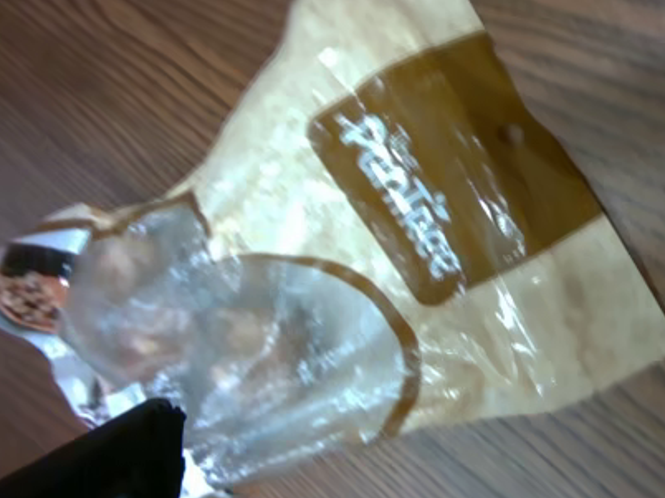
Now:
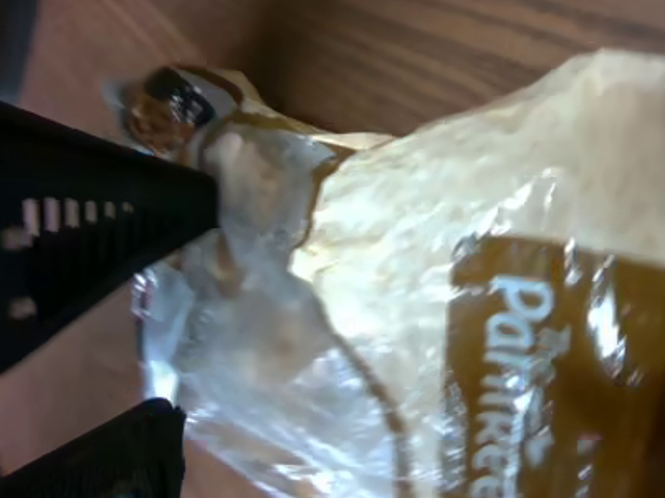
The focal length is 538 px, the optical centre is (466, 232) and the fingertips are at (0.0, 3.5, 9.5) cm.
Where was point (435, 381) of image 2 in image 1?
[361, 227]
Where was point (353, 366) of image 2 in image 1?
[302, 265]
